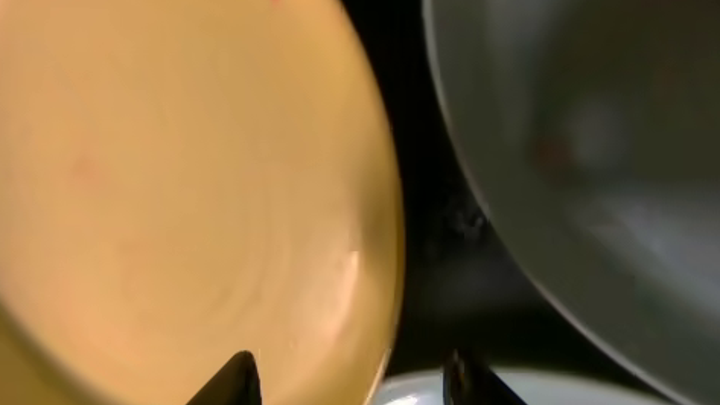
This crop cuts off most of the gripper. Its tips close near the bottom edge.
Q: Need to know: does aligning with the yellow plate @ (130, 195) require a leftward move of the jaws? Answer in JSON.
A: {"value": true}
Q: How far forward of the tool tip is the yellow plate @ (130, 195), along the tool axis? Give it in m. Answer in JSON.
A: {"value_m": 0.068}
